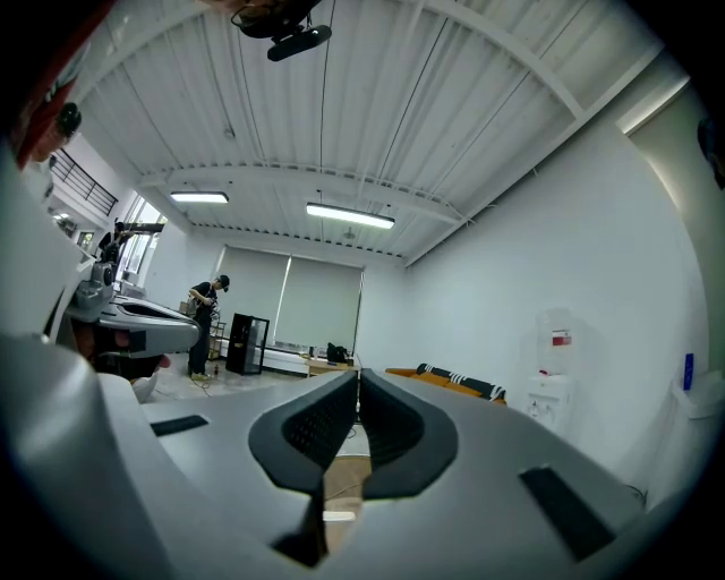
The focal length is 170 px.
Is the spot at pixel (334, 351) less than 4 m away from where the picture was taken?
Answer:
Yes
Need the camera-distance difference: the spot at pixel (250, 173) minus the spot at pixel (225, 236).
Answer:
-1.57 m.
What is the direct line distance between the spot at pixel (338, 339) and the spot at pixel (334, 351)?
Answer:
My estimate is 0.31 m.
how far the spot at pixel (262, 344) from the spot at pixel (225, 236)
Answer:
Straight line: 2.64 m.
